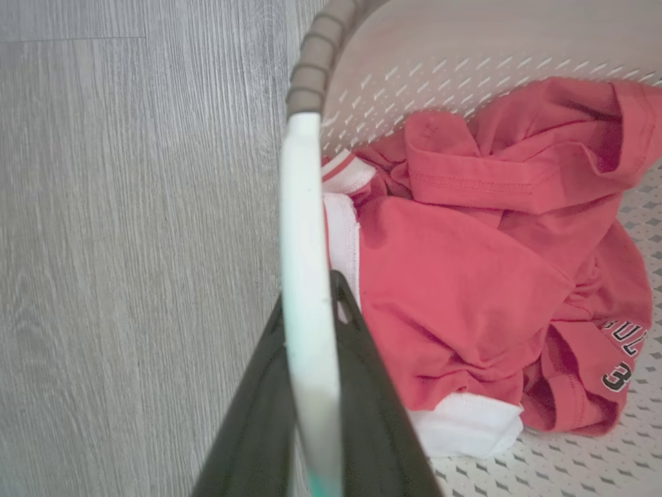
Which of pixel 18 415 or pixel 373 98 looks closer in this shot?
pixel 373 98

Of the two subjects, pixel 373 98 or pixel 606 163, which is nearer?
pixel 373 98

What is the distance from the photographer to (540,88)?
6.98 inches

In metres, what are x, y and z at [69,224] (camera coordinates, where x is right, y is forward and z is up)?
(-0.210, 0.260, 0.019)

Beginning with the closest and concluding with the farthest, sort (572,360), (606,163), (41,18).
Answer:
(606,163), (572,360), (41,18)

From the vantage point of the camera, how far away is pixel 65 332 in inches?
10.32

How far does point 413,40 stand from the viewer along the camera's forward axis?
0.441 feet

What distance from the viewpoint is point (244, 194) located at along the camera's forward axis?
29.0 cm

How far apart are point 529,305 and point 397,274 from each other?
0.08m

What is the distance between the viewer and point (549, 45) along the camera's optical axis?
15.2 cm

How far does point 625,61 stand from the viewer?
0.534ft

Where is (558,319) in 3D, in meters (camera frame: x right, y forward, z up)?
(0.156, 0.231, -0.049)

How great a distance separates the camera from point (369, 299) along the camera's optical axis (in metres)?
0.17

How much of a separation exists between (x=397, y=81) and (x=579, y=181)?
0.399ft

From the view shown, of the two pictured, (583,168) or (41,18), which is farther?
(41,18)

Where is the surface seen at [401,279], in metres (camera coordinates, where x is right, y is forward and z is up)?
(0.037, 0.180, -0.016)

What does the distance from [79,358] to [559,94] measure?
38.2 centimetres

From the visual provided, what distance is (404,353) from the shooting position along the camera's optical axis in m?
0.18

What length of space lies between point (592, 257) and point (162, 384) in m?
0.34

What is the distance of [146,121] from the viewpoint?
270 millimetres

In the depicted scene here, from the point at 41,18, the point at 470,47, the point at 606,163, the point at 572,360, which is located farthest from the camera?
the point at 41,18

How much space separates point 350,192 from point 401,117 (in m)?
0.05

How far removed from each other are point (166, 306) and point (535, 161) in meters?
0.29
